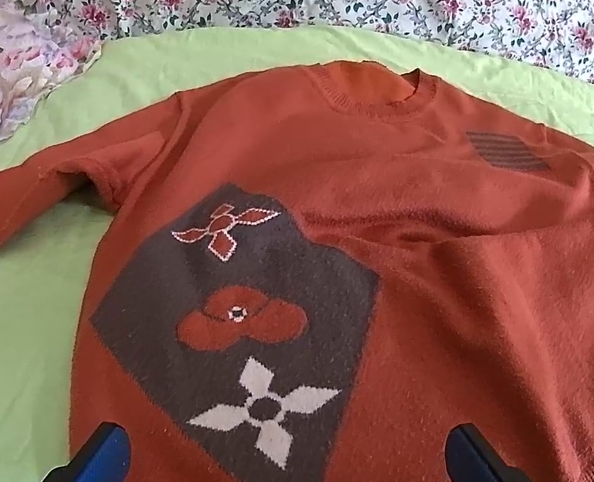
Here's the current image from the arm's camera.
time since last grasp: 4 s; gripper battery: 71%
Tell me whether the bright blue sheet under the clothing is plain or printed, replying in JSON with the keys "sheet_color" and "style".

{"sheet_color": "light green, not bright blue", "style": "plain"}

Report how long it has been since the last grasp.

It has been 4 seconds since the last grasp.

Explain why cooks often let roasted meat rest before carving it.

Resting helps the meat hold on to more of its juices when it is cut.

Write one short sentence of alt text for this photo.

A rust-orange sweater with a dark patch of flower-like designs lies on a light green sheet.

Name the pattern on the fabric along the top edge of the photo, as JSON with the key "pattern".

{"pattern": "floral"}

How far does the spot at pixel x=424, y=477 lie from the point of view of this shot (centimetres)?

The camera is 14.2 cm from the spot at pixel x=424, y=477.

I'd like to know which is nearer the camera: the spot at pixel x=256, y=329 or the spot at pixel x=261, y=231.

The spot at pixel x=256, y=329 is the nearer one.

